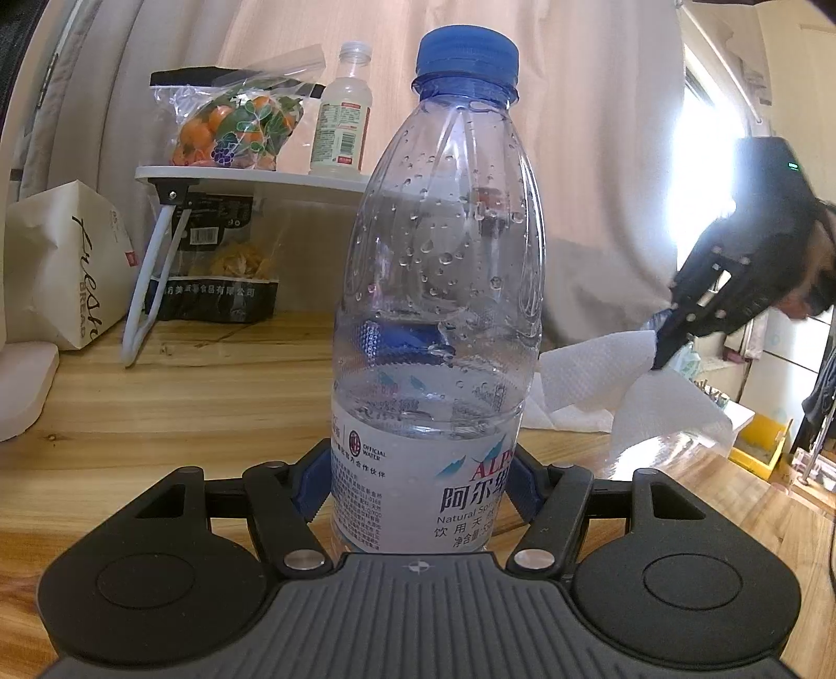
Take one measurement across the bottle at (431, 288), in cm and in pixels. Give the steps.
True size: about 5.2 cm
Edges: (344, 284), (541, 295)
Size in the image = sqrt((541 - 344)^2 + (295 - 284)^2) = 197 px
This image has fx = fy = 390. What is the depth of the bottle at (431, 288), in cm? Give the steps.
Distance from the camera = focal length * true size / size in the image = 390 * 5.2 / 197 = 10.3 cm
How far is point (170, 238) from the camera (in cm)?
48.9
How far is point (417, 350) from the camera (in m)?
0.10
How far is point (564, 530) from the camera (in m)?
0.07
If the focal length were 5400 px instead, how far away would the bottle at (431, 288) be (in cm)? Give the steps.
Distance from the camera = focal length * true size / size in the image = 5400 * 5.2 / 197 = 142.5 cm
